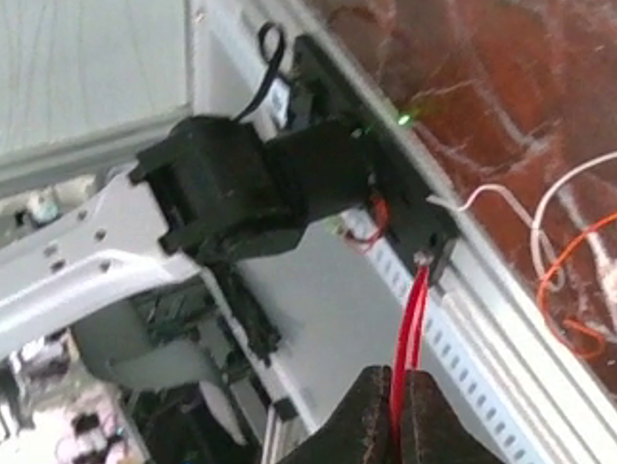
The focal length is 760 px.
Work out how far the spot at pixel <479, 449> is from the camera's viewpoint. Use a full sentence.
The spot at pixel <479, 449> lies at roughly 93 mm from the camera.

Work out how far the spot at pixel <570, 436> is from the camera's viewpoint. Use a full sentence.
The spot at pixel <570, 436> lies at roughly 421 mm from the camera.

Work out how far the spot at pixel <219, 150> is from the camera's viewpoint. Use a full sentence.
The spot at pixel <219, 150> lies at roughly 447 mm from the camera.

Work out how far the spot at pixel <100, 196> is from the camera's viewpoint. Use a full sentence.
The spot at pixel <100, 196> lies at roughly 451 mm from the camera.

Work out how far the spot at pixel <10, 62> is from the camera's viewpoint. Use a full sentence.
The spot at pixel <10, 62> lies at roughly 724 mm from the camera.

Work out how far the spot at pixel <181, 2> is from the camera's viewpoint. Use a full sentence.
The spot at pixel <181, 2> lies at roughly 761 mm from the camera.

